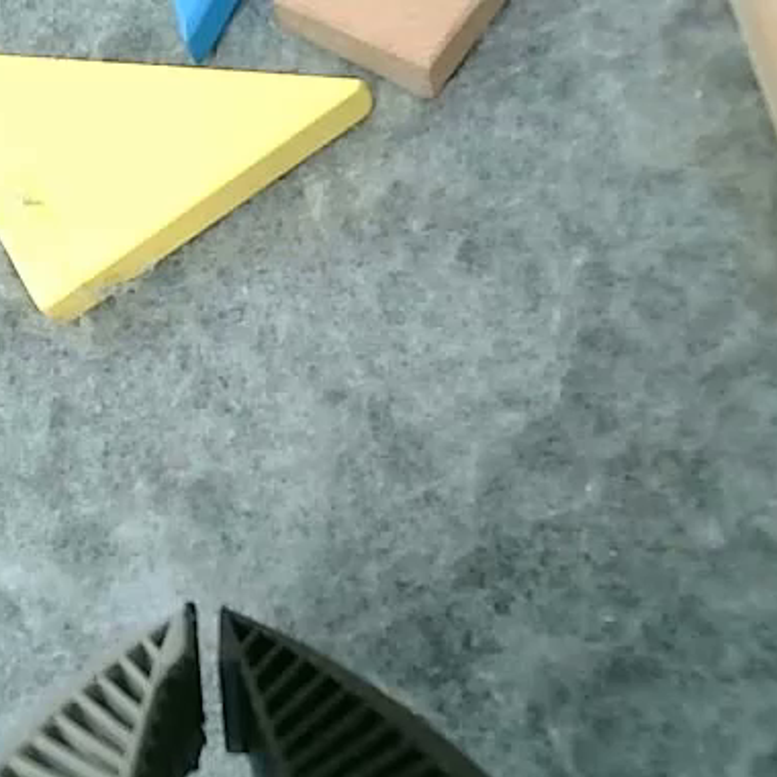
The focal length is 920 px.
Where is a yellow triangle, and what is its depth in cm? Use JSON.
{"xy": [119, 156], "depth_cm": 15.7}
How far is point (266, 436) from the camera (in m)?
0.15
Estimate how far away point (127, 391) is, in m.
0.16
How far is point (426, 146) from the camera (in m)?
0.15
